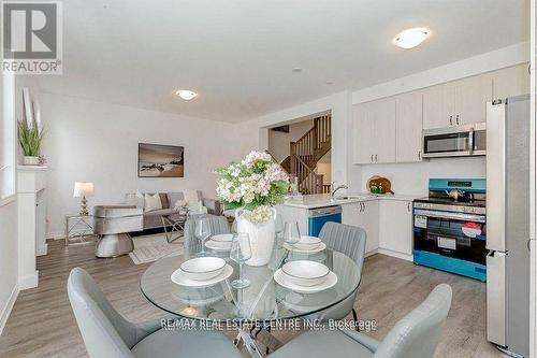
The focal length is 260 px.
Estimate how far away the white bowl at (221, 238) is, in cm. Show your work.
Endpoints: (210, 238), (233, 237)
Physical span ≈ 17.5 cm
Apparent span = √((233 - 210)² + (238 - 237)²) = 23 px
Distance = focal length · physical span / apparent span = 260 · 17.5 / 23 = 197.8 cm
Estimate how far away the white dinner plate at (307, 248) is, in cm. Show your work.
Endpoints: (283, 247), (326, 246)
Physical span ≈ 29.1 cm
Apparent span = √((326 - 283)² + (247 - 246)²) = 43 px
Distance = focal length · physical span / apparent span = 260 · 29.1 / 43 = 176.0 cm
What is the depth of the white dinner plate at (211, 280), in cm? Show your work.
Endpoints: (170, 279), (232, 274)
Physical span ≈ 30.4 cm
Apparent span = √((232 - 170)² + (279 - 274)²) = 62 px
Distance = focal length · physical span / apparent span = 260 · 30.4 / 62 = 127.5 cm
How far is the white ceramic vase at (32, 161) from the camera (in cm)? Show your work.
Endpoints: (23, 160), (39, 160)
Physical span ≈ 19.0 cm
Apparent span = 39 - 23 = 16 px
Distance = focal length · physical span / apparent span = 260 · 19.0 / 16 = 308.8 cm
